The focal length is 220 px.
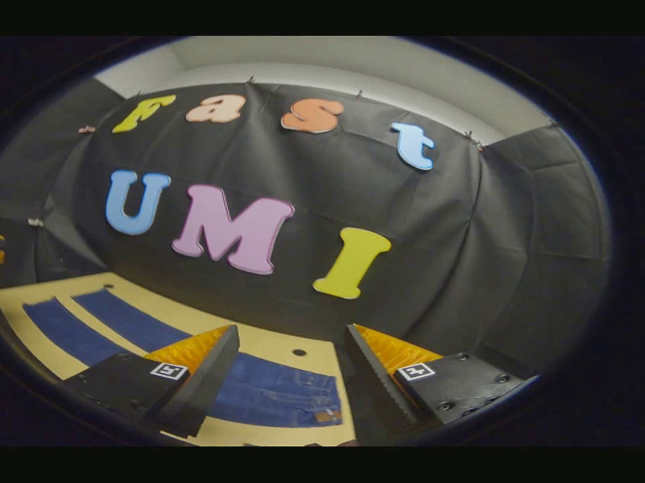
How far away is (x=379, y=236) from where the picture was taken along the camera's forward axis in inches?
27.19

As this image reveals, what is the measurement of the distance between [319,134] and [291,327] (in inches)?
31.09

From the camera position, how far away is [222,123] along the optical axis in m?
0.615

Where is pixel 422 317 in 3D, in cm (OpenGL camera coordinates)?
(40.3, -32.8, -72.8)

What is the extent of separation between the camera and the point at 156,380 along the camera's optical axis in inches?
1.78

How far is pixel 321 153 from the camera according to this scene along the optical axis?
0.652m

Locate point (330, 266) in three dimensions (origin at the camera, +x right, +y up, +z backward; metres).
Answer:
(0.026, -0.093, -0.701)

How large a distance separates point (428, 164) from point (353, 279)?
21.79 inches

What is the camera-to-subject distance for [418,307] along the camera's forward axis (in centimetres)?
72.7

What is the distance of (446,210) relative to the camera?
2.263 feet

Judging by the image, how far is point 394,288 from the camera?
2.348 feet

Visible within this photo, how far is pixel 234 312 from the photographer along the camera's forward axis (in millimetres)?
701

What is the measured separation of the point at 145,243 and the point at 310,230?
59.3cm

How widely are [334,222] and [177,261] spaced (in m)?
0.565

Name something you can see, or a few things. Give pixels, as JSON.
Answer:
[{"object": "legs", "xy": [82, 329]}]
